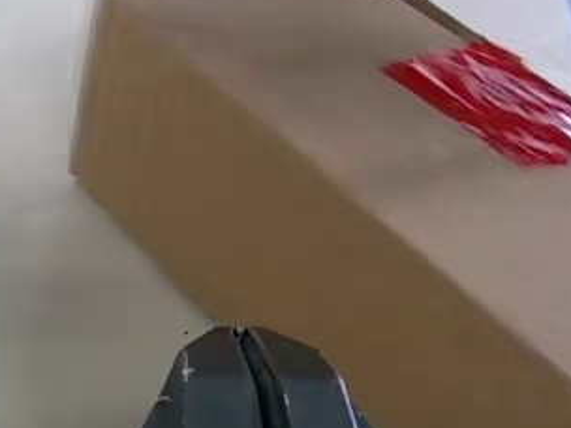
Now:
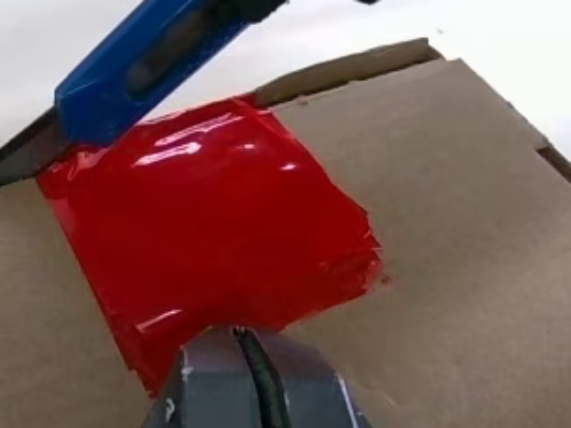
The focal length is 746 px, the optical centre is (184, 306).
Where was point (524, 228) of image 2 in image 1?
[457, 177]
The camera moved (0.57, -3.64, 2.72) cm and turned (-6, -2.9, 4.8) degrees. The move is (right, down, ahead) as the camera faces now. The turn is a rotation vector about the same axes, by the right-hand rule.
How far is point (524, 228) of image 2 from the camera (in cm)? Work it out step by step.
In image 1: (457, 177)
Lens distortion: small
Corrected for the turn = (457, 177) rotated by (6, 2.9, -4.8) degrees = (493, 66)
Shift in y = 66 - 228 = -162 px
Pixels from centre = 66 - 306 = -240 px
Depth = (focal length * move down - pixels from centre * move ahead) / shift = (746 * (-3.64) - (-240) * 2.72) / (-162) = (-2715.44 - (-652.8)) / (-162) = -2062.64 / (-162) = 12.7 cm
